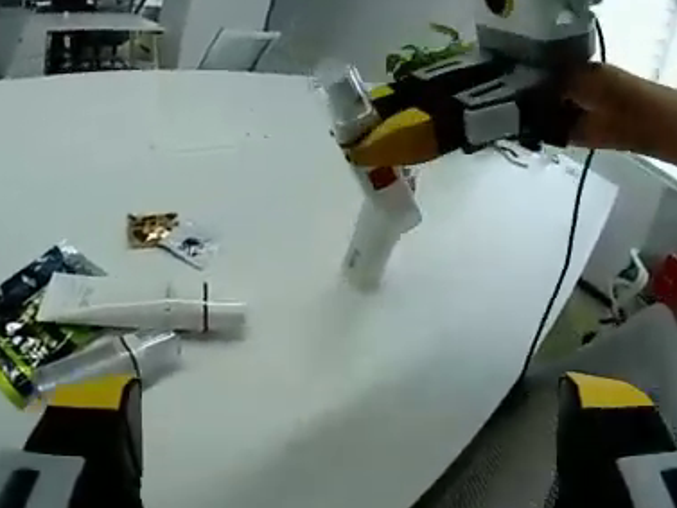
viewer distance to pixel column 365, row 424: 28.2 centimetres.
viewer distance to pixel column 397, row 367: 33.9 centimetres.
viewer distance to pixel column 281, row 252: 43.7 centimetres.
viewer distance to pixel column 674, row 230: 123.3 centimetres.
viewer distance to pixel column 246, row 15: 260.1 centimetres.
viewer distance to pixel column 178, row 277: 35.7 centimetres.
